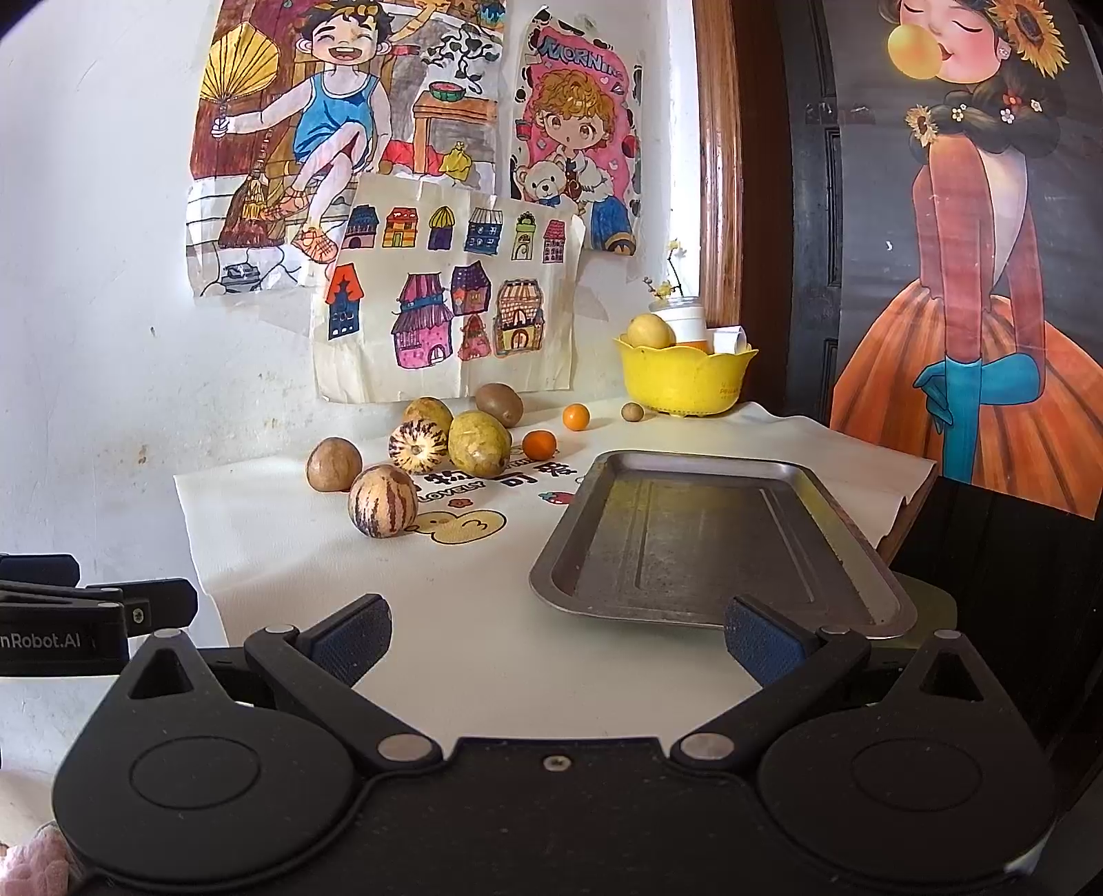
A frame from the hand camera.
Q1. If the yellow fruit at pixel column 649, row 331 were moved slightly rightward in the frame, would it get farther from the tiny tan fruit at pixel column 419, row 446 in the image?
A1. Yes

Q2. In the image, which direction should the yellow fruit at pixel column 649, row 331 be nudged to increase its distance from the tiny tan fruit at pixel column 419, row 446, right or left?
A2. Right

